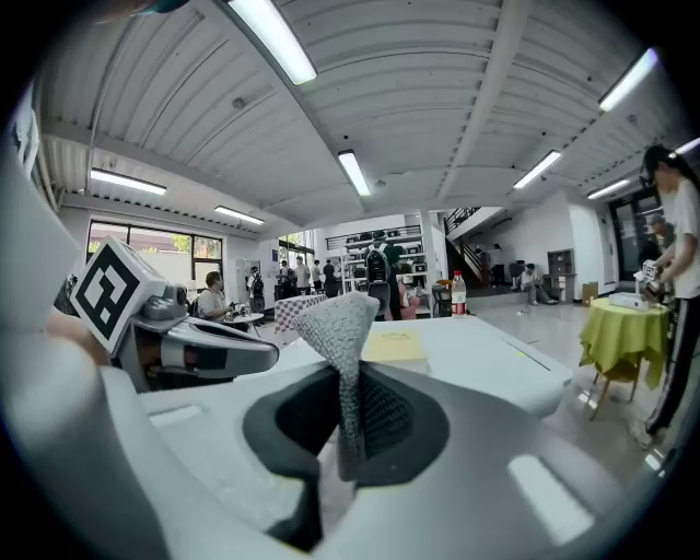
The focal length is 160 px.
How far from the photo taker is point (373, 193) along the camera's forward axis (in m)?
3.49

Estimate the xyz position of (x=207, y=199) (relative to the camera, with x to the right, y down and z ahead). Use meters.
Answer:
(-3.041, -1.679, 2.619)

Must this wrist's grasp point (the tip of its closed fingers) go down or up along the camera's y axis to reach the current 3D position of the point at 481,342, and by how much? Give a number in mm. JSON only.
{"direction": "down", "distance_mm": 154}

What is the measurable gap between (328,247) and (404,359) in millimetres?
4621

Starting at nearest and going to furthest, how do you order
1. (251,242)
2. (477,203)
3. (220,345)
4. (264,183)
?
(220,345) < (264,183) < (477,203) < (251,242)

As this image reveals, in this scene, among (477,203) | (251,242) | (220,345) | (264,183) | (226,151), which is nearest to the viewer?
(220,345)

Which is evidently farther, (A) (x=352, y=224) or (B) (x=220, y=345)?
(A) (x=352, y=224)

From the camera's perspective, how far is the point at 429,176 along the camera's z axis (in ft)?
9.33

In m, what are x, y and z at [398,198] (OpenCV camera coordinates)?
(1.193, -2.028, 3.824)

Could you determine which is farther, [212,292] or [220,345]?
[212,292]

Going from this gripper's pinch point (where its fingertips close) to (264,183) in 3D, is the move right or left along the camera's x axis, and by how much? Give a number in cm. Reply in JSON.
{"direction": "left", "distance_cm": 163.3}

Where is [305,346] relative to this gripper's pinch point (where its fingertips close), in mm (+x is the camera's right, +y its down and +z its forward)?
(-168, 205, 488)

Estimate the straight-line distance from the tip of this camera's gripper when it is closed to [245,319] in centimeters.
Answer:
218.8

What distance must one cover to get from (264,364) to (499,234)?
251.62 inches

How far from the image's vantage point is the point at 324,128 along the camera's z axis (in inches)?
66.12

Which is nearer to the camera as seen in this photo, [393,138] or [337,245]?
[393,138]

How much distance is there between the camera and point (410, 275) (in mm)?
3617

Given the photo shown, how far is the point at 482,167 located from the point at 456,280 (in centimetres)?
333.4

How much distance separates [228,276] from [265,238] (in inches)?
65.16

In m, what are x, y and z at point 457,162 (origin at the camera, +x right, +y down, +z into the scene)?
(1.860, -2.040, 2.226)

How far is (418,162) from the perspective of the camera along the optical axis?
2.43 meters

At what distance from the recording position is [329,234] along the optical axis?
4.84 metres

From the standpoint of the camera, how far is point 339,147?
2053 millimetres

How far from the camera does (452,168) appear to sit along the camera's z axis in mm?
2442

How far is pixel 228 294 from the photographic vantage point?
402.0 centimetres

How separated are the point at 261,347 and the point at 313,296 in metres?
2.80

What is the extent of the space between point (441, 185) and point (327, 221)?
122.04 inches
